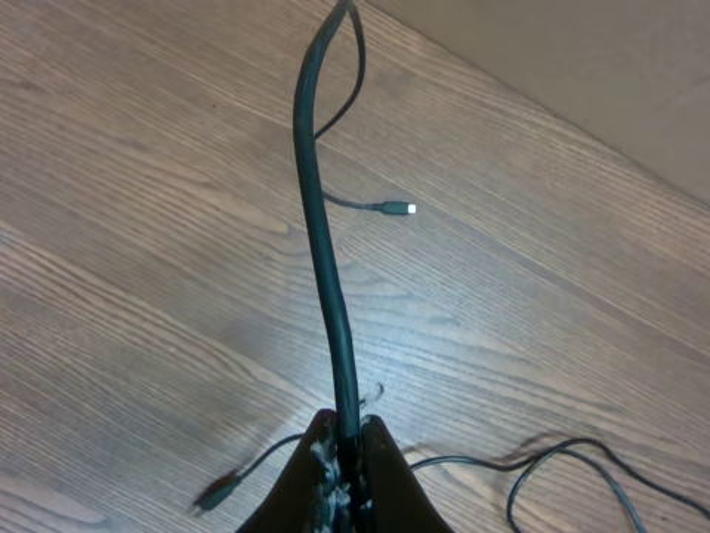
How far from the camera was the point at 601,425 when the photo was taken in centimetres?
46.9

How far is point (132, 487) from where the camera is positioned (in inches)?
15.38

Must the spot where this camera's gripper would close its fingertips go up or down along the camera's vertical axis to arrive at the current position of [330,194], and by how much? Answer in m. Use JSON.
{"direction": "up", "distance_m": 0.103}

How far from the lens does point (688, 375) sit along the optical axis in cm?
49.6

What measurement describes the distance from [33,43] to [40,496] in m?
0.397

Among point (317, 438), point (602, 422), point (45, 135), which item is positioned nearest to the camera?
point (317, 438)

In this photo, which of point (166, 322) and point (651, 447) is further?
point (651, 447)

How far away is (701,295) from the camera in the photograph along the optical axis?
51.6 cm

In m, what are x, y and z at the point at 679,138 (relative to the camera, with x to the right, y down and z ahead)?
(0.324, -0.128, 0.475)

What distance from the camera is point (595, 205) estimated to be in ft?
1.683

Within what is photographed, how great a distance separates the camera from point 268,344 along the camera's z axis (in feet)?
1.409

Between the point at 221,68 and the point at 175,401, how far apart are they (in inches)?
12.39

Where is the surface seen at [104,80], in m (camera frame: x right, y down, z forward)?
(-0.234, -0.174, 0.447)

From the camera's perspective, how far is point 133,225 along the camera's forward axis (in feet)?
1.404

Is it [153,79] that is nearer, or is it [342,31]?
[153,79]

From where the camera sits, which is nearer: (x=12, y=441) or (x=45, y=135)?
(x=12, y=441)

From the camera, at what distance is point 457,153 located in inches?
19.53

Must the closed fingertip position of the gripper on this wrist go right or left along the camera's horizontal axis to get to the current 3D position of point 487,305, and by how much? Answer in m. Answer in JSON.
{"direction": "right", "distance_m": 0.130}

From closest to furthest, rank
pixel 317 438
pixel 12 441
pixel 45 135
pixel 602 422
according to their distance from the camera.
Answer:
1. pixel 317 438
2. pixel 12 441
3. pixel 45 135
4. pixel 602 422

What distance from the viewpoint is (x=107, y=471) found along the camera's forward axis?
39.0 centimetres

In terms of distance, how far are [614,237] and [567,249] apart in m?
0.059

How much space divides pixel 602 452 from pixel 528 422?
8.2 centimetres

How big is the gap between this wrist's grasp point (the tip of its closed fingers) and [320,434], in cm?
1.7

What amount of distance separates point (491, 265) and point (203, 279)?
0.277m

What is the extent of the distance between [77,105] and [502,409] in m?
0.486

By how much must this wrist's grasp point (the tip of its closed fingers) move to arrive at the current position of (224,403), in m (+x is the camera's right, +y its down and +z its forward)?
(-0.112, 0.084, 0.319)

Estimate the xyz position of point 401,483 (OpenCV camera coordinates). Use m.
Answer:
(0.006, 0.029, 0.065)
